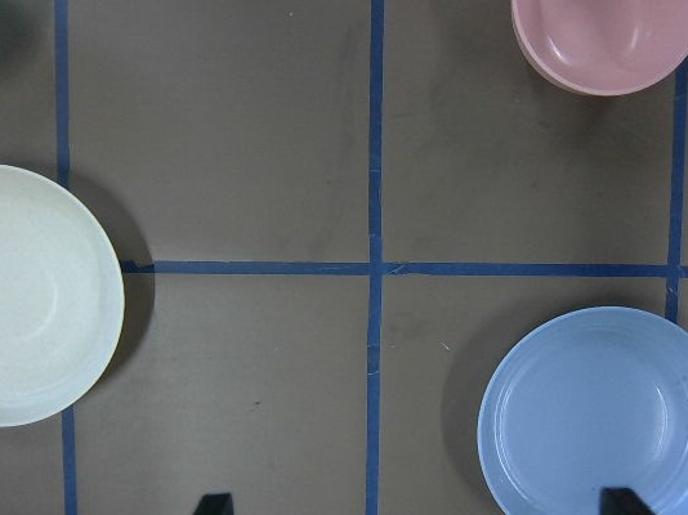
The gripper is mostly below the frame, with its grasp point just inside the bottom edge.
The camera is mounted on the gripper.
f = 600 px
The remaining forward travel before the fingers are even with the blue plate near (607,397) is 32cm.
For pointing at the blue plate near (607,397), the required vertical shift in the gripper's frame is down.
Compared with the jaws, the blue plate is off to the right.
